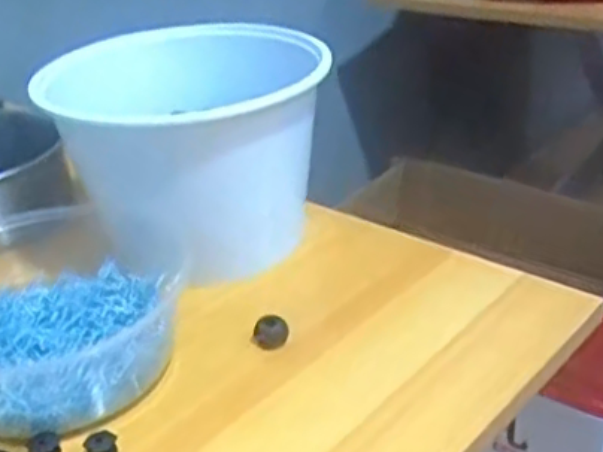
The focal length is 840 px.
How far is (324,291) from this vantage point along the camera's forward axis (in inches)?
19.12

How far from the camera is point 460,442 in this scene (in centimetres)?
37.3

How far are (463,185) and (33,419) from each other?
28.70 inches

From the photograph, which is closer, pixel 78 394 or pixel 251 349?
pixel 78 394

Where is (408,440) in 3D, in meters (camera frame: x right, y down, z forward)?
(0.048, 0.097, 0.376)

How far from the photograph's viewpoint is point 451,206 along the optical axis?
3.436 ft

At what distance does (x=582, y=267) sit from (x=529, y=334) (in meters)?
0.631

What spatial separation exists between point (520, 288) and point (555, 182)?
107.9 cm

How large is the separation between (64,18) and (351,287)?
0.631 meters

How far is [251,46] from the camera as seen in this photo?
53.4 centimetres

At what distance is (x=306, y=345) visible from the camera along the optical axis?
444 millimetres

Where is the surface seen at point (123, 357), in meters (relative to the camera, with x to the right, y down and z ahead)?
(-0.086, 0.063, 0.407)

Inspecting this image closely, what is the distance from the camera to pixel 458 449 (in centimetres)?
36.8

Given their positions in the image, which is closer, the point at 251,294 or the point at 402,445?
the point at 402,445

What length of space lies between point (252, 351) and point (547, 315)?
156 mm

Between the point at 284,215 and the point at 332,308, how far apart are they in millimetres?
89

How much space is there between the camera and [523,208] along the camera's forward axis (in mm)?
1002

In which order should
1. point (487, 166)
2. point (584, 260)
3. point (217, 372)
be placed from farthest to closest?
1. point (487, 166)
2. point (584, 260)
3. point (217, 372)

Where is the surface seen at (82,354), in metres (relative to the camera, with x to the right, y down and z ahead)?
(-0.108, 0.063, 0.417)

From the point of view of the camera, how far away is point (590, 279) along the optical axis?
1.027 meters

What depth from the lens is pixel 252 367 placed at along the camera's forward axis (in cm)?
43.2

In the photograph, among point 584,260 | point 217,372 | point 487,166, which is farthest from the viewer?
point 487,166

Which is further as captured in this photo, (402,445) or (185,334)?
(185,334)
